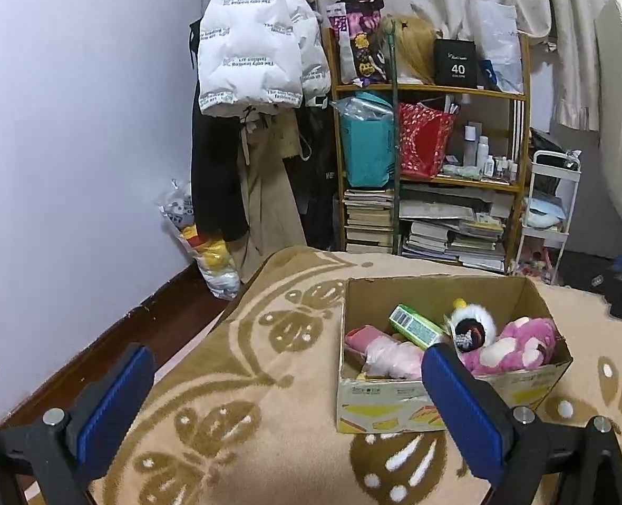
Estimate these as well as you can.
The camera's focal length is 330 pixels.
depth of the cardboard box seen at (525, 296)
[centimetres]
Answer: Approx. 35.1 centimetres.
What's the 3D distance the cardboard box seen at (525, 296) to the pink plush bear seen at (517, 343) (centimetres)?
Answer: Approx. 11.6 centimetres.
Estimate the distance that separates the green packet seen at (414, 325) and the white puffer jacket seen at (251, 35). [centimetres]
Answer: Approx. 81.3 centimetres.
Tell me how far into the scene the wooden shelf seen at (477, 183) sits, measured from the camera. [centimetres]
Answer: Approx. 101.5 centimetres.
